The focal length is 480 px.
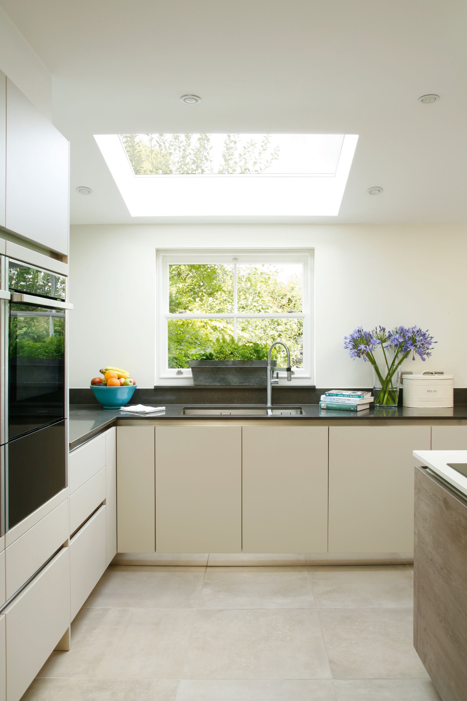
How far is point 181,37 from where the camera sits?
1.84 m

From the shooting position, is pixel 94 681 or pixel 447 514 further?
pixel 94 681

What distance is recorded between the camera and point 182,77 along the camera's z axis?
207 centimetres

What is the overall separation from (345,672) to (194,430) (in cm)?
141

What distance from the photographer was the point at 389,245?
136 inches

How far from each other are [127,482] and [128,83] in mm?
2099

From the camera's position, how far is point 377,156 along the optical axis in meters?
2.73

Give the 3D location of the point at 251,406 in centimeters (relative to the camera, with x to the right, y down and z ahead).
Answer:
(12, 39, 335)

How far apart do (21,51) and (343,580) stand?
2958 millimetres

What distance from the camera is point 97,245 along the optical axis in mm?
3492

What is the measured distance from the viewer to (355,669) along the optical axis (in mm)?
1933

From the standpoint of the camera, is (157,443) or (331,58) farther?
(157,443)

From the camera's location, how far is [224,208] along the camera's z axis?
132 inches

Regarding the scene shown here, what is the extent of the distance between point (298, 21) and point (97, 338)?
2.39m

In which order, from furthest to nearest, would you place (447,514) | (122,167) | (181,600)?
(122,167) → (181,600) → (447,514)

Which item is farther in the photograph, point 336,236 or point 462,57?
point 336,236

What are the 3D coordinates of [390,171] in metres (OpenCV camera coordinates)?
(0.94, -1.07, 2.87)

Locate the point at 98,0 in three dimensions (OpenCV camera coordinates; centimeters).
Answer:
(-47, -121, 167)

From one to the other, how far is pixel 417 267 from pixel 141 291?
2000mm

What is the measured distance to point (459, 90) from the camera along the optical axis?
215cm

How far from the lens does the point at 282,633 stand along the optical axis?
218cm

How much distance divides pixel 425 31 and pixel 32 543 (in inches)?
92.4

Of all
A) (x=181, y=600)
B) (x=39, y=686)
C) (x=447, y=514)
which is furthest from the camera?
(x=181, y=600)
